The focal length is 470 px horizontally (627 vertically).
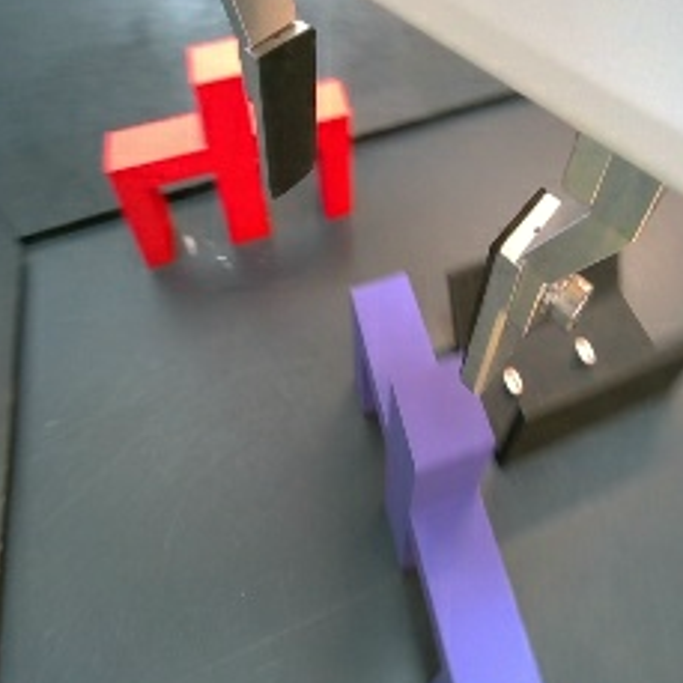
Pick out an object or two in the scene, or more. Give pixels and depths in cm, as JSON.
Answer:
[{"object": "fixture", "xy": [615, 368], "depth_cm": 23.8}]

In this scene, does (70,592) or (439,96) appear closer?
(70,592)

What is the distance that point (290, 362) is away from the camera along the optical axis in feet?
0.996

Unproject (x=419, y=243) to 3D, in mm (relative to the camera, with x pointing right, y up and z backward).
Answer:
(57, 54, -344)

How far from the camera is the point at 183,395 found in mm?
296

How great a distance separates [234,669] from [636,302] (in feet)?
0.999

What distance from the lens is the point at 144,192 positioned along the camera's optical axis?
0.302 m

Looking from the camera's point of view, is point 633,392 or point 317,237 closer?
point 633,392

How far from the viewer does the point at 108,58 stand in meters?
0.345

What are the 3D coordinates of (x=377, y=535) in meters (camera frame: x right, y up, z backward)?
(0.020, -0.080, -0.254)

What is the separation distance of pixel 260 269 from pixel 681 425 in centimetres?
28.1

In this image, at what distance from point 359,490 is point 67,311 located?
0.745 ft

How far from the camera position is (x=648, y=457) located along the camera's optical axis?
0.267 m

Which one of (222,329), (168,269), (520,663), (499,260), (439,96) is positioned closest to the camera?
(499,260)

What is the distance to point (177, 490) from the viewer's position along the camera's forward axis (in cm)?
26.9

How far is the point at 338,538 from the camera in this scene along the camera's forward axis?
0.254 meters

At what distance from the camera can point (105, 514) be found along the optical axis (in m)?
0.264

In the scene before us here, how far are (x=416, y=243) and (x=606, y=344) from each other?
137 mm
